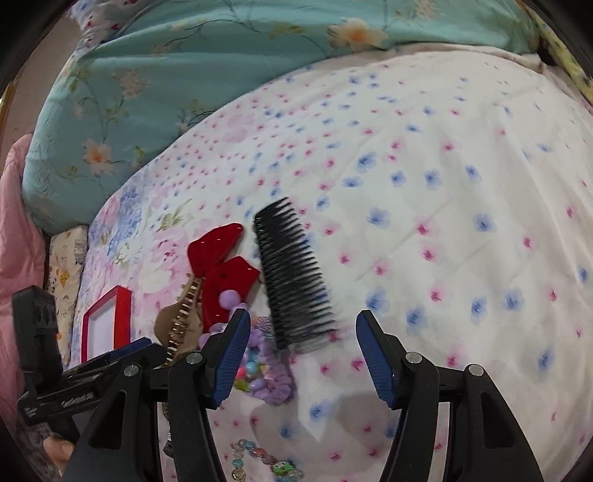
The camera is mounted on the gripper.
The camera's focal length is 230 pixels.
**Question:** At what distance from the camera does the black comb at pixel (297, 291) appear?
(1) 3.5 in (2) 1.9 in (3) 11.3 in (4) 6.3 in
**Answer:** 4

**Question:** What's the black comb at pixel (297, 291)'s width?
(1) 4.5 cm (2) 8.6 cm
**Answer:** 1

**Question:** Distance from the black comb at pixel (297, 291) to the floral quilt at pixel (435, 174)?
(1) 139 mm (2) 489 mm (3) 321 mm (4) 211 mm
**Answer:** 1

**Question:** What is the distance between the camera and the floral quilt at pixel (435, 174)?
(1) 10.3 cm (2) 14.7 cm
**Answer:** 2

